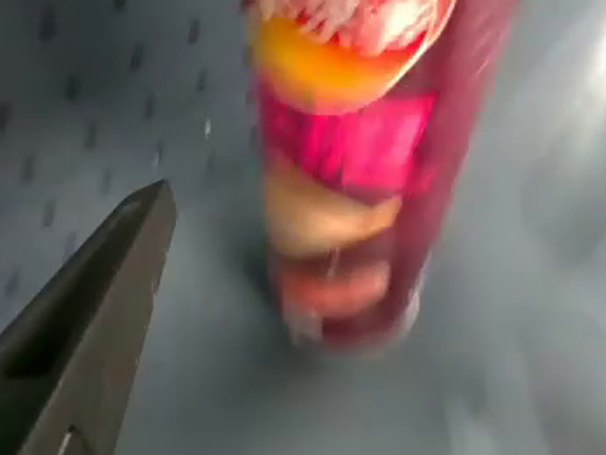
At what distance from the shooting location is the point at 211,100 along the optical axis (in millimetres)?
270

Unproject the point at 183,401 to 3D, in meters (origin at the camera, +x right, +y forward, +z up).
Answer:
(-0.045, 0.224, -0.068)

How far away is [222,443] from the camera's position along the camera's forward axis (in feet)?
0.702

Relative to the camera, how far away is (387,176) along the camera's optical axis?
0.481 feet

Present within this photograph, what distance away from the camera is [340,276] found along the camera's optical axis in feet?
0.605

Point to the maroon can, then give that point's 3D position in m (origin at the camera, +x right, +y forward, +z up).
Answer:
(342,133), at (0.010, 0.137, 0.023)

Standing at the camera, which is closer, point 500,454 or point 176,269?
point 500,454

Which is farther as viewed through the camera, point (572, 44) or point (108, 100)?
point (572, 44)

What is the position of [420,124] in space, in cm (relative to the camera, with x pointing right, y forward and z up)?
(2.9, 13.3, 2.4)

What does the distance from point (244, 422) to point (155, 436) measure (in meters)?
0.033

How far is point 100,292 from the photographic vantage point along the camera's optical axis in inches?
3.79

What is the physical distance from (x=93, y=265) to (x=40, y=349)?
0.060ft

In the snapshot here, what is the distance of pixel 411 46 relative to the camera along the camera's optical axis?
115 mm

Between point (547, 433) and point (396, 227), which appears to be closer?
point (396, 227)

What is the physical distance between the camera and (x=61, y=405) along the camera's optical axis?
80 mm

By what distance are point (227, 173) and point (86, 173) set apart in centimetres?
7.0

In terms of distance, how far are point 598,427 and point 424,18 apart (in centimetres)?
18.3

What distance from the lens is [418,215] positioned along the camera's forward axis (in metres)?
0.164
